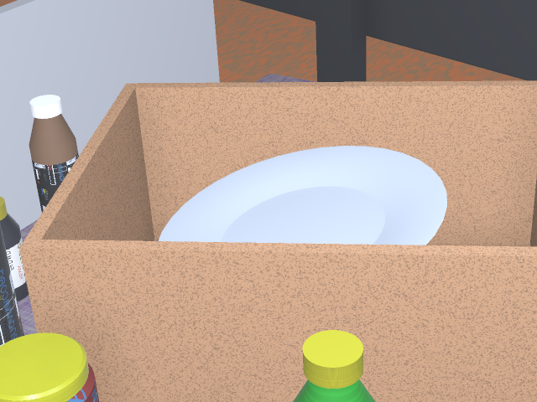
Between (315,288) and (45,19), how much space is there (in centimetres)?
62.3

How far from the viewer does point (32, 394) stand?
58.8 centimetres

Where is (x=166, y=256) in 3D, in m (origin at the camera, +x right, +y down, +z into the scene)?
(-0.068, 0.037, 0.628)

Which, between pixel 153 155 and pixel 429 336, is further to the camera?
pixel 153 155

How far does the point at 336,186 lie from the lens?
0.83 meters

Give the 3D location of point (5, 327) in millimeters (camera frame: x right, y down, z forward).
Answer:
(-207, 100, 739)

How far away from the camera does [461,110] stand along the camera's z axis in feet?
2.83

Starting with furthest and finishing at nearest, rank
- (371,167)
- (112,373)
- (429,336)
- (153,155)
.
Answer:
1. (153,155)
2. (371,167)
3. (112,373)
4. (429,336)

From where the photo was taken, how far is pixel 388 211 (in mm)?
770

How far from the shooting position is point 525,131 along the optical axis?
0.86 meters

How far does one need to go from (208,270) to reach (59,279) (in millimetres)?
106

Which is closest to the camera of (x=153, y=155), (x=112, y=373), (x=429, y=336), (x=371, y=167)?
(x=429, y=336)

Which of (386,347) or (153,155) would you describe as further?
(153,155)

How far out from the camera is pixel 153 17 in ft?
4.18

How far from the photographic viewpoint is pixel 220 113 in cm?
89.0

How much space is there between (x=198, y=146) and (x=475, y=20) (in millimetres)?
303

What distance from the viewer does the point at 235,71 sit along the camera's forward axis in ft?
10.61

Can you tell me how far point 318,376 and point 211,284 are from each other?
19.2cm

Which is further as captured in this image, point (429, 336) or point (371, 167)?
point (371, 167)

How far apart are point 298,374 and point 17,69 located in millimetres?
590

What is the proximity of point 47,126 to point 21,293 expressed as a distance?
0.547 ft

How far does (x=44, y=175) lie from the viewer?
0.94m

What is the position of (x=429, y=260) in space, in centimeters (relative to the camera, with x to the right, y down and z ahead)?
(10.4, 3.8, 60.6)
